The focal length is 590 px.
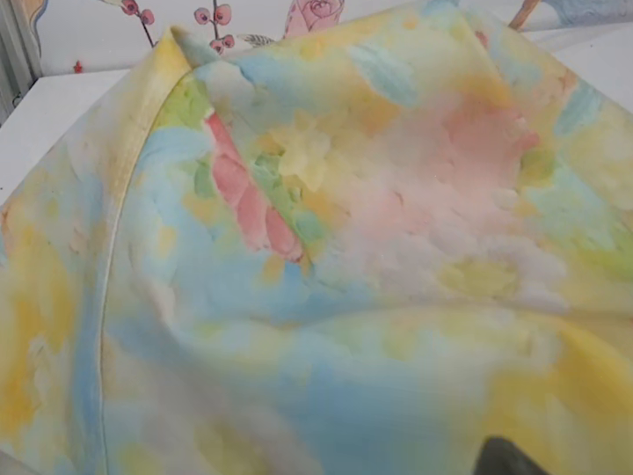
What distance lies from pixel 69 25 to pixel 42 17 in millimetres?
27

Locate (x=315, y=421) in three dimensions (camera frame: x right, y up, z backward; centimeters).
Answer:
(-0.2, -3.8, -14.3)

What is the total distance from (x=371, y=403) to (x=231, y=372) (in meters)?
0.03

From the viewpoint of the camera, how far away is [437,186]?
21.8 cm

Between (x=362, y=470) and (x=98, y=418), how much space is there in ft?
0.25

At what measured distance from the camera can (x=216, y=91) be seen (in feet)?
0.63

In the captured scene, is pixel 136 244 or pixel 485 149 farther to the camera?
pixel 485 149

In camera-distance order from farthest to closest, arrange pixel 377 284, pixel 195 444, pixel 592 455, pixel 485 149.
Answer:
pixel 485 149, pixel 377 284, pixel 195 444, pixel 592 455

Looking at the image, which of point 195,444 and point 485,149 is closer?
point 195,444

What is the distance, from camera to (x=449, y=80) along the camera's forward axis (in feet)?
0.64

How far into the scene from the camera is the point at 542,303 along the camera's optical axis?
0.18 m

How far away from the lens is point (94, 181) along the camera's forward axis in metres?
0.18

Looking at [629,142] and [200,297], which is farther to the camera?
[629,142]

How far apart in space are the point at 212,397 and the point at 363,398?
3.6 centimetres

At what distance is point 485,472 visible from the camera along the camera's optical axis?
107mm

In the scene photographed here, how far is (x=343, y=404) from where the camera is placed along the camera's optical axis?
0.14 metres

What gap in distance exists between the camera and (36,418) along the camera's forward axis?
20.3 centimetres

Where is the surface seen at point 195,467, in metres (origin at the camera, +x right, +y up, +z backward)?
(-0.033, -0.056, -0.163)

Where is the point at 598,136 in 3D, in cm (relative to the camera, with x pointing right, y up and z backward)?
(10.1, 3.7, -24.4)

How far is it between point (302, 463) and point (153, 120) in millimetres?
90

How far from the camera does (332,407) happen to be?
0.14 metres

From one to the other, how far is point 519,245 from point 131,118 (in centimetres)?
12.7

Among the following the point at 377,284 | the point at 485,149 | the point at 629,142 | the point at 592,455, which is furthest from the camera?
the point at 629,142
